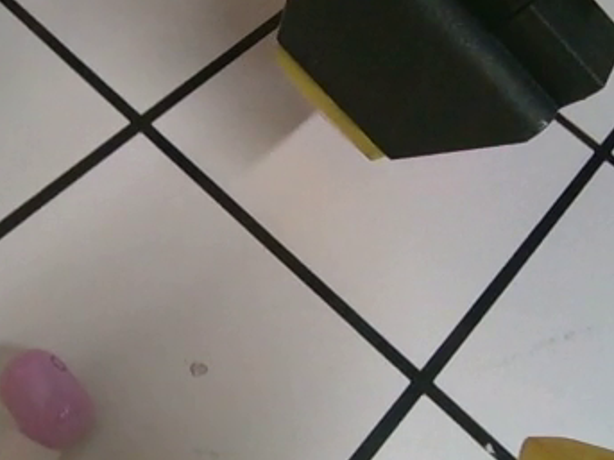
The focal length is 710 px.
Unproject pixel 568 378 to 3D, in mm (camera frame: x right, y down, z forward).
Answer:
(67, 38, 191)

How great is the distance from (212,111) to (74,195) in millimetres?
46

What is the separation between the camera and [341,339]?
0.18 m

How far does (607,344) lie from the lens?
19.8 centimetres

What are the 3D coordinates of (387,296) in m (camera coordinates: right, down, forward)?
(0.021, 0.017, 0.187)

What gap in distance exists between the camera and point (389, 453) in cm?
17.0

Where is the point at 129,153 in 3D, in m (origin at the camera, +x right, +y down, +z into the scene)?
(-0.048, -0.021, 0.186)

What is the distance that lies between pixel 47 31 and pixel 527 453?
0.554ft

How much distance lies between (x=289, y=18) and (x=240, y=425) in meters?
0.09

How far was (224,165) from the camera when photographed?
0.19 metres

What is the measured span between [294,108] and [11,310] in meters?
0.10

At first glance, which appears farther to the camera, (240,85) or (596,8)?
(240,85)

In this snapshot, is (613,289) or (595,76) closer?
(595,76)

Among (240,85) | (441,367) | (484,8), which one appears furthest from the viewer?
(240,85)

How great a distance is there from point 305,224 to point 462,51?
73mm

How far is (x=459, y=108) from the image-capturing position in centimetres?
13.9

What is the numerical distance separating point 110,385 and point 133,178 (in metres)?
0.06

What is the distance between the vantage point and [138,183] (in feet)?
0.60

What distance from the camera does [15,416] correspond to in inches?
5.65

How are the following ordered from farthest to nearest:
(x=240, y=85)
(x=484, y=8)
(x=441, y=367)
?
(x=240, y=85), (x=441, y=367), (x=484, y=8)

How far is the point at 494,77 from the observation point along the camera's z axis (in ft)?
0.43

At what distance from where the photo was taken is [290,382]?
17.1cm
